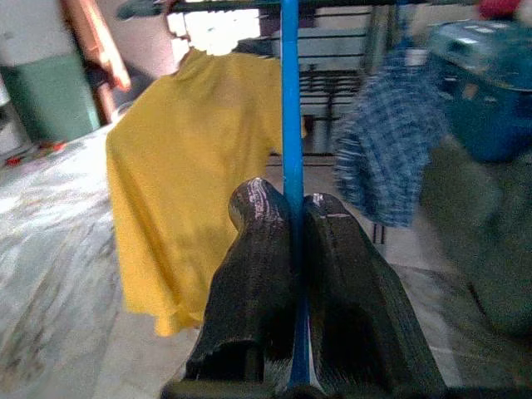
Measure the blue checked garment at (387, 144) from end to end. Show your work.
Real size: about 28.2 cm
Edge pixels: (361, 212), (425, 50)
Apparent size = sqrt((425 - 361)^2 + (212 - 50)^2) = 174 px
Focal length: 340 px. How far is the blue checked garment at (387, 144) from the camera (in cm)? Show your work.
Depth = focal length * real size / apparent size = 340 * 28.2 / 174 = 55.1 cm
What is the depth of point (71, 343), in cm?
93.5
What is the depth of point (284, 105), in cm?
10.4
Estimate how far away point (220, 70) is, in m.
0.597
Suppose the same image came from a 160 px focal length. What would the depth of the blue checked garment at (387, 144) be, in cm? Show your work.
Depth = focal length * real size / apparent size = 160 * 28.2 / 174 = 25.9 cm
